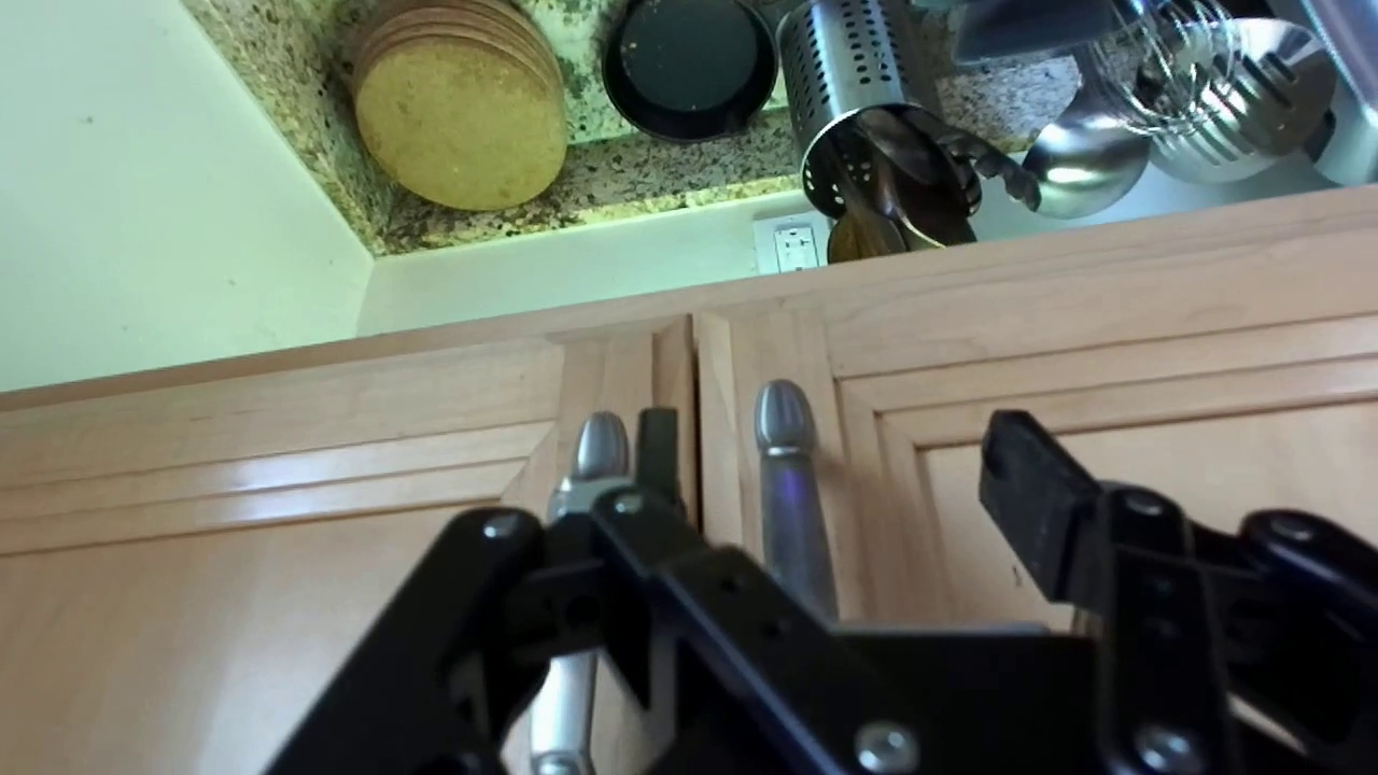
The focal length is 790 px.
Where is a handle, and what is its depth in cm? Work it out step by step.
Pixel: (787, 437)
Opposite edges: (762, 506), (820, 498)
Apparent span = √((820 - 762)² + (506 - 498)²) = 59 px
True span ≈ 1.4 cm
Depth = focal length · true span / apparent span = 790 · 1.4 / 59 = 18.7 cm
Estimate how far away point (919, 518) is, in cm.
20.2
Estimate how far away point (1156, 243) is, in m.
0.232
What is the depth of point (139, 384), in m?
0.294
